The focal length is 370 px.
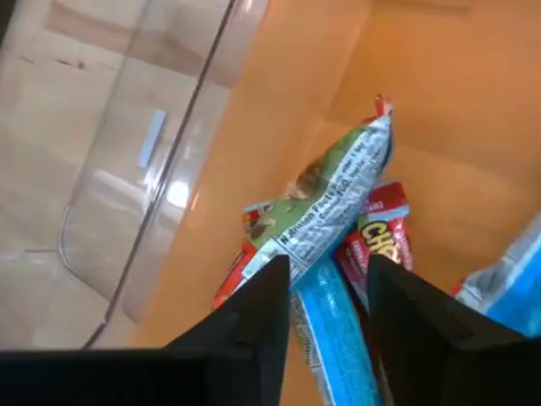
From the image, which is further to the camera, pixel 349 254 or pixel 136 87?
pixel 136 87

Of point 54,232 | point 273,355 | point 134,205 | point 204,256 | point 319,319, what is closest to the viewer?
point 273,355

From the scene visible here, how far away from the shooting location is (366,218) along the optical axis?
6.10 inches

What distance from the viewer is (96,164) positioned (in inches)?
10.68

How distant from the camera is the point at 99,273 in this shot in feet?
0.845

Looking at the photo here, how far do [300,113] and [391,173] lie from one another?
0.060m

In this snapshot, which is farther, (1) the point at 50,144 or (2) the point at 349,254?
(1) the point at 50,144

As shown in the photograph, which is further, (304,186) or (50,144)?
(50,144)

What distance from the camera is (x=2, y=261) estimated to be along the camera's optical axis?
30.9 cm

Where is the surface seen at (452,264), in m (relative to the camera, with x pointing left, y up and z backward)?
(-0.081, -0.027, -0.158)

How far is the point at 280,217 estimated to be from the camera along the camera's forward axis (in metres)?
0.152

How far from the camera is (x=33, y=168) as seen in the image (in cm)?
30.5

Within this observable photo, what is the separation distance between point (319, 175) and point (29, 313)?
10.28 inches

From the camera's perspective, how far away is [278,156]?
0.667 feet

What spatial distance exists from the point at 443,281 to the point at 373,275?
0.269 ft

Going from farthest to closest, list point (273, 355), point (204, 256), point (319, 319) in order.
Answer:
point (204, 256), point (319, 319), point (273, 355)

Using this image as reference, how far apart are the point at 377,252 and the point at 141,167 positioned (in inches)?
6.66

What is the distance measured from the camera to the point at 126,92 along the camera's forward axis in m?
0.266

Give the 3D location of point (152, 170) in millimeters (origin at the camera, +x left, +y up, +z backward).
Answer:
(77, 21, -246)

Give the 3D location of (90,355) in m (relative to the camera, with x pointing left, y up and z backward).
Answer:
(0.017, -0.014, -0.036)

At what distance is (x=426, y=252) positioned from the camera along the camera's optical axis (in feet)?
0.533

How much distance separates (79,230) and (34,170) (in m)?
0.076

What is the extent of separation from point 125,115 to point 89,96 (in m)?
0.045
